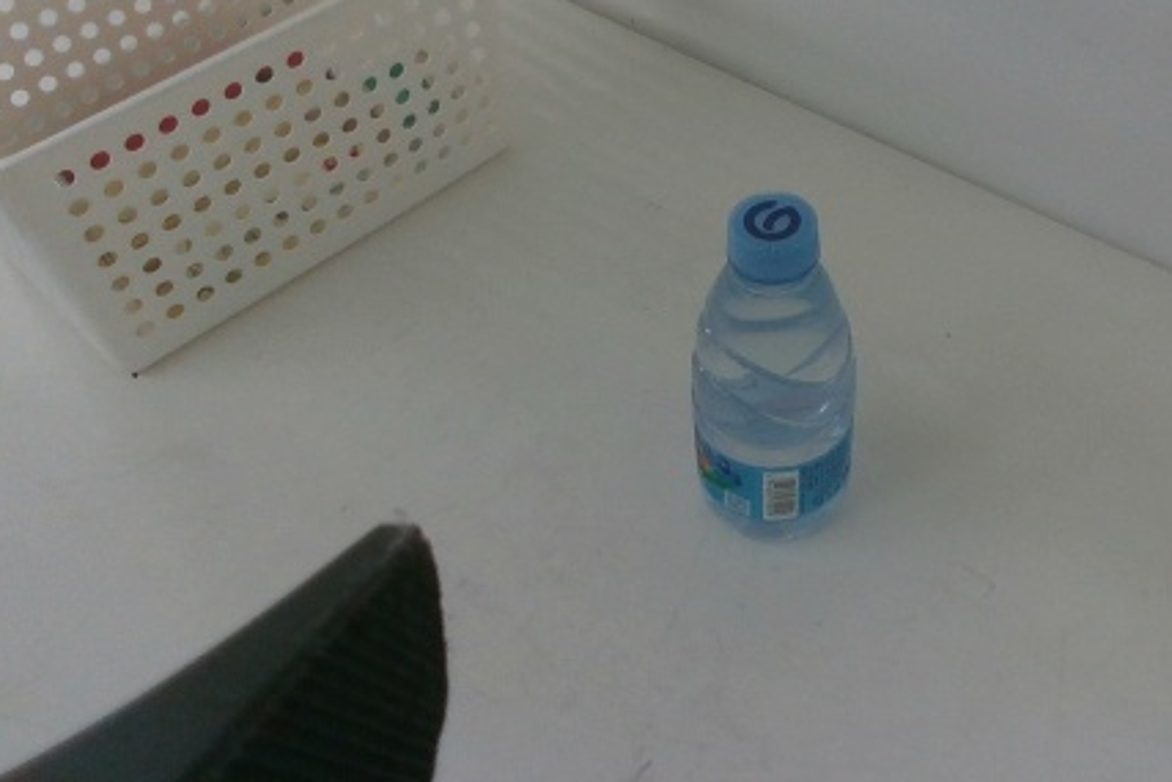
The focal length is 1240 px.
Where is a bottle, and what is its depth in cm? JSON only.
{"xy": [775, 371], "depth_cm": 44.3}
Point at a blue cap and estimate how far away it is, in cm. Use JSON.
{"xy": [775, 242], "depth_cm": 41.1}
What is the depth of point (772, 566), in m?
0.517
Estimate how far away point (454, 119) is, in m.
0.652
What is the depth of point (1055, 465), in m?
0.554
